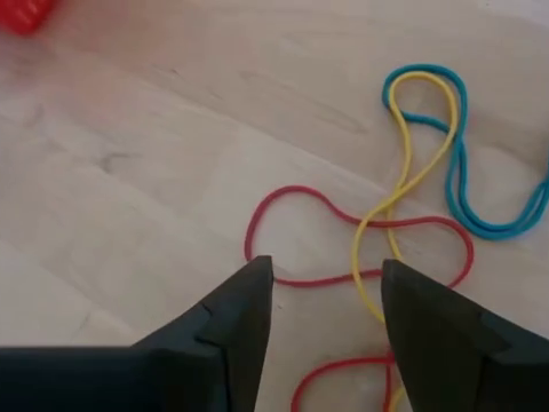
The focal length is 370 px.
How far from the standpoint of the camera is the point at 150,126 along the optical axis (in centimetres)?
17.1

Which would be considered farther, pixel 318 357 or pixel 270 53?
pixel 270 53

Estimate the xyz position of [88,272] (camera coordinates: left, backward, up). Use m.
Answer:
(0.075, -0.154, -0.027)

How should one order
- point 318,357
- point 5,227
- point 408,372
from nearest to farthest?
1. point 408,372
2. point 318,357
3. point 5,227

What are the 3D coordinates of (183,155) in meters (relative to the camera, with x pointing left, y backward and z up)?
(0.039, -0.163, 0.022)

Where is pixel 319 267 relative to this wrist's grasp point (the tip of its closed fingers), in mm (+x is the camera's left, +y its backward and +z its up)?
(0, -29, -4)

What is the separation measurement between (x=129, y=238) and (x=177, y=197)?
26mm

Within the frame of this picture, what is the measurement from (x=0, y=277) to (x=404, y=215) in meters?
0.168

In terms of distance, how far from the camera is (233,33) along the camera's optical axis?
0.585 feet

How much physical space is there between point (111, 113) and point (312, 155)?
0.322 feet

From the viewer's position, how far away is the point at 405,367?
87 millimetres

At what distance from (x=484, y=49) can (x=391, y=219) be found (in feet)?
0.279

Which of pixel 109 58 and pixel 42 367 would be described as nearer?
pixel 42 367

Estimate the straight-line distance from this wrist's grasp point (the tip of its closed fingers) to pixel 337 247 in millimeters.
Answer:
31

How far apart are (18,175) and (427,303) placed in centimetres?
18.4

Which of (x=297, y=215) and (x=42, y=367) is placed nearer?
(x=42, y=367)

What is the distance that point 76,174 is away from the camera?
17.0cm

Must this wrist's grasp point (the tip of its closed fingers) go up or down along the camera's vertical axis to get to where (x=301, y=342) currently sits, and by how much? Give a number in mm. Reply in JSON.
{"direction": "down", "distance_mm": 29}

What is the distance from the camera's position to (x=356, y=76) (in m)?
0.159

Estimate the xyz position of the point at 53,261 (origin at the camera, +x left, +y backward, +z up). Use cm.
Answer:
(9.2, -15.9, -2.3)

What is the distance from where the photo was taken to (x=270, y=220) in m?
0.146

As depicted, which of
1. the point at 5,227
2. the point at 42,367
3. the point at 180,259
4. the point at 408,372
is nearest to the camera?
the point at 42,367

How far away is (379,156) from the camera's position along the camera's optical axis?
14.5 centimetres

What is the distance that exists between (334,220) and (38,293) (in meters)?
0.124

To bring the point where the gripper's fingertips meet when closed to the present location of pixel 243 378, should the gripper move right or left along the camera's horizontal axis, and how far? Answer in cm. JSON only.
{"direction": "left", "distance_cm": 2.3}

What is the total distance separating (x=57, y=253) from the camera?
0.525 ft

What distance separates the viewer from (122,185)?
16.4 centimetres
